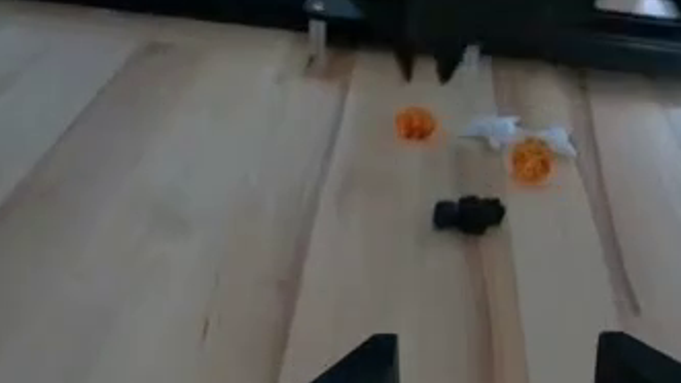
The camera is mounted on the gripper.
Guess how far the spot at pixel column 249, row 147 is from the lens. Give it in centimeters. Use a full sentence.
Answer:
The spot at pixel column 249, row 147 is at a depth of 36.5 cm.
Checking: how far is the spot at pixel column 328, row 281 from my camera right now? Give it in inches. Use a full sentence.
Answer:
Along the camera's viewing axis, the spot at pixel column 328, row 281 is 11.1 in out.
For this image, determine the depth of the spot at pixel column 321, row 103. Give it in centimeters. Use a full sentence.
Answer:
The spot at pixel column 321, row 103 appears at a camera distance of 41.0 cm.
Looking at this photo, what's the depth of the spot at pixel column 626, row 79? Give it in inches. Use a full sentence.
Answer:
Looking through the camera, the spot at pixel column 626, row 79 is about 18.3 in away.
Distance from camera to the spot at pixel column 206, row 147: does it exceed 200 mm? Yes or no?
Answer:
Yes.
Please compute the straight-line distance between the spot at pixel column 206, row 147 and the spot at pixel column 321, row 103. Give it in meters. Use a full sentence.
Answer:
The distance of the spot at pixel column 206, row 147 from the spot at pixel column 321, row 103 is about 0.081 m.
